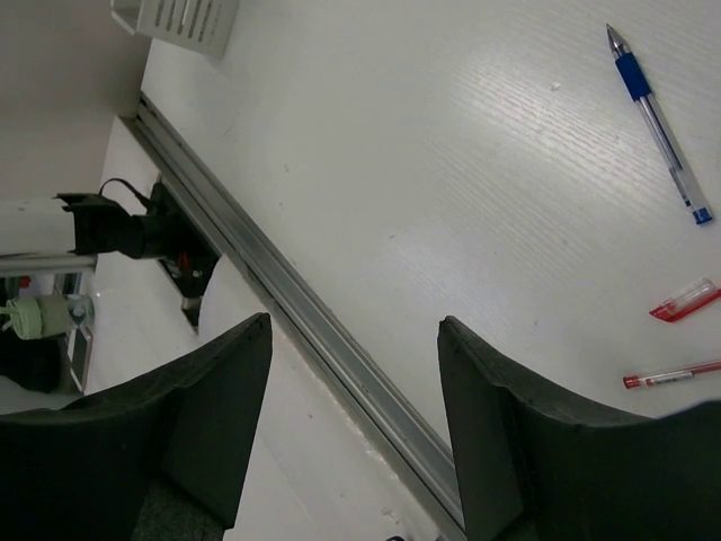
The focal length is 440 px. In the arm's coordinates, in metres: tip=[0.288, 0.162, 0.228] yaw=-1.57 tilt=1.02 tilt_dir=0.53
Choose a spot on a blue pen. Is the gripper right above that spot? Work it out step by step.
Blue pen: at (639, 89)
Spot straight below the gripper: (554, 286)
Offset right in the image: about 0.052 m
Offset up in the image: about 0.122 m
Image right, in the arm's axes = (cos(yaw), sin(yaw)) = (cos(-1.57), sin(-1.57)) = (0.001, -1.000)
Image up, in the arm's axes = (-sin(yaw), cos(yaw)) = (1.000, 0.001)
Move = offset right * image right + offset up * image up = 0.052 * (0.001, -1.000) + 0.122 * (1.000, 0.001) = (0.122, -0.052) m
New position = tip + move = (0.288, 0.162) + (0.122, -0.052) = (0.410, 0.110) m
Length of the move = sqrt(0.122^2 + (-0.052)^2) = 0.133 m
Lined up (within 0.02 m)? 0.133 >= 0.02, so no
